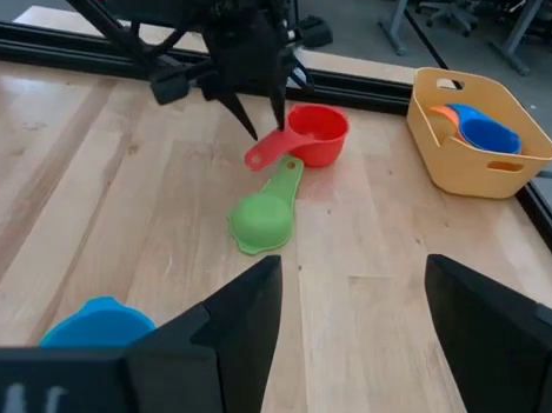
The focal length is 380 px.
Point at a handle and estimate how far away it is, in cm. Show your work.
Pixel: (284, 141)
Edge pixels: (245, 161), (296, 134)
Size in pixels = sqrt((296 - 245)**2 + (161 - 134)**2) = 58 px
Actual size ~ 6.4 cm
Depth = focal length * actual size / size in pixels = 380 * 6.4 / 58 = 41.9 cm
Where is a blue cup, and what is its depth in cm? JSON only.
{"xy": [108, 325], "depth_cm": 25.4}
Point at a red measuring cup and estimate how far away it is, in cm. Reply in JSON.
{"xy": [316, 124], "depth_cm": 47.3}
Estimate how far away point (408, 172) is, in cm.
49.2
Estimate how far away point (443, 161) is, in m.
0.452
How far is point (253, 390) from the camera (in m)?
0.076
